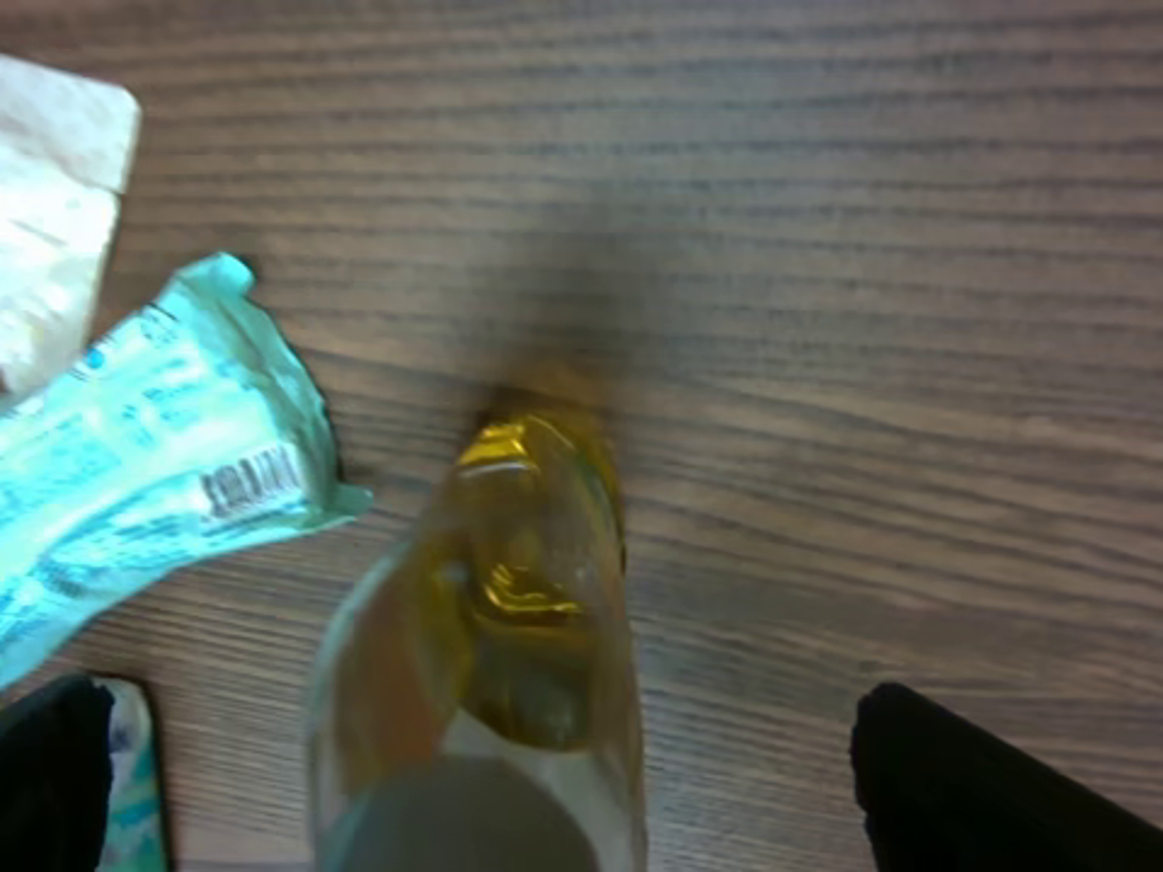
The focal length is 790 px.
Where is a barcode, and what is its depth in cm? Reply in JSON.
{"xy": [253, 483], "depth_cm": 20.4}
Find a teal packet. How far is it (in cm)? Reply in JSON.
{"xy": [156, 468], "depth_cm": 20.1}
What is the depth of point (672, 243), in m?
0.203
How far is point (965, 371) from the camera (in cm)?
20.1
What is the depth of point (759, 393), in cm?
20.7
